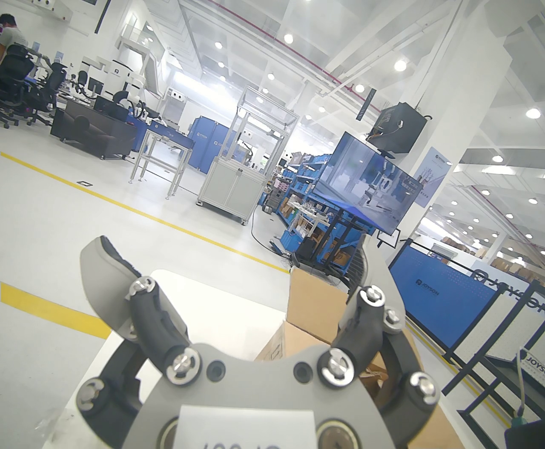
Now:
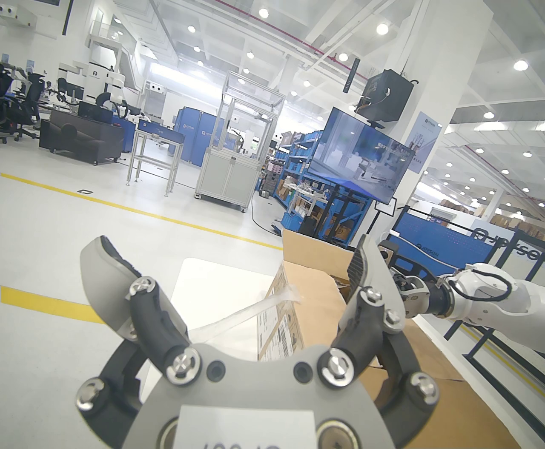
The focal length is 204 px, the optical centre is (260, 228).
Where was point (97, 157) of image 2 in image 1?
[105, 152]
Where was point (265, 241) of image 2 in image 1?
[261, 257]
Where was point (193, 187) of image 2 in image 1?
[196, 194]
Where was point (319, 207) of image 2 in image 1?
[321, 229]
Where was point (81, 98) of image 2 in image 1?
[99, 93]
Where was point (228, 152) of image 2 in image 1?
[236, 163]
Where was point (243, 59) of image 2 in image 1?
[263, 79]
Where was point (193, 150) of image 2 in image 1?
[203, 158]
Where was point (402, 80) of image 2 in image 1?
[415, 115]
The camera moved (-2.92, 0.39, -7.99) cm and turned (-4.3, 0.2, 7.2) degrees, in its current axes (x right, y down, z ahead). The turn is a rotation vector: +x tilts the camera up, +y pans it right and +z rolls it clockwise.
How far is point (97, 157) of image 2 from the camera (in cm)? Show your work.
Match in image 1: (105, 152)
Lens distortion: too large to triangulate
Depth ≈ 331.7 cm
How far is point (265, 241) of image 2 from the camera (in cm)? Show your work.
Match in image 1: (261, 257)
Lens distortion: small
Without the rotation = (261, 257) rotated by (4.3, -0.2, -7.2) degrees = (263, 241)
Shift in x = 263 − 265 = -2 px, too small to triangulate
Depth ≈ 276.6 cm
